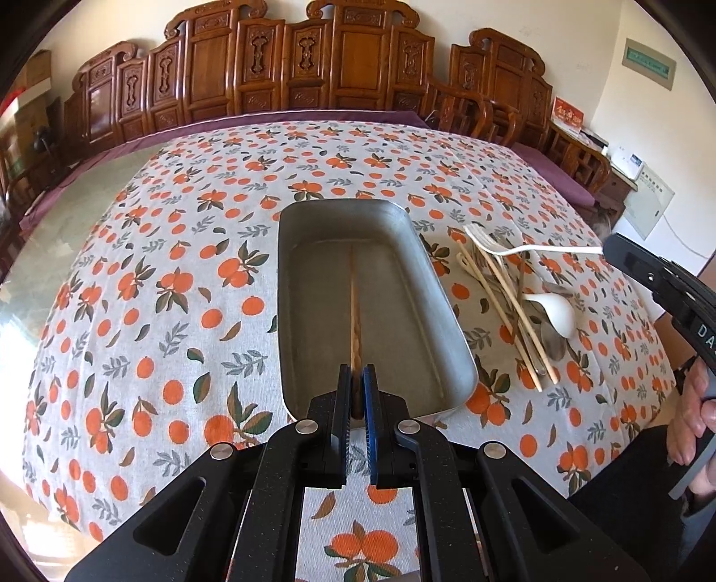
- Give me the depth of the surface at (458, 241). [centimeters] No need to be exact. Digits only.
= 32
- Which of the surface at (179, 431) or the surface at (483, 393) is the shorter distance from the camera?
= surface at (179, 431)
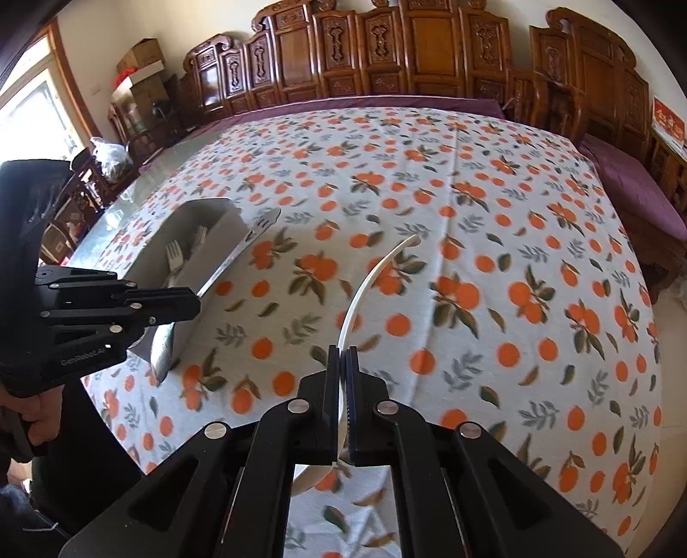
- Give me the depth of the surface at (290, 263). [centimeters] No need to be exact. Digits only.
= 28
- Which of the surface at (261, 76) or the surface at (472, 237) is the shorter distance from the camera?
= surface at (472, 237)
